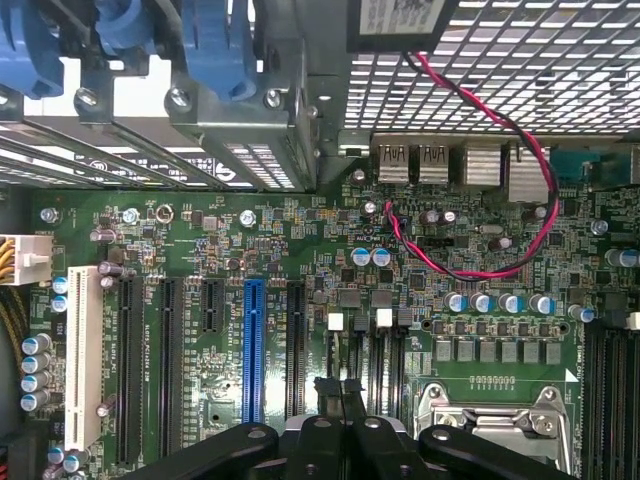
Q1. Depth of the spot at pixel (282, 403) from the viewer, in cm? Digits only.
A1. 19

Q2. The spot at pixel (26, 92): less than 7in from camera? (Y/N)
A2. Y

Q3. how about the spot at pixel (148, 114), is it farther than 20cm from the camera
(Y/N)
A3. N

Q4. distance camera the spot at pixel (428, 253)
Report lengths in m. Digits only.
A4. 0.19

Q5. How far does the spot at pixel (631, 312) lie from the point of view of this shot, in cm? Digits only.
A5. 17

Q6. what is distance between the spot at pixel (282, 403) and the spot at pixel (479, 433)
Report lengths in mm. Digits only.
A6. 94

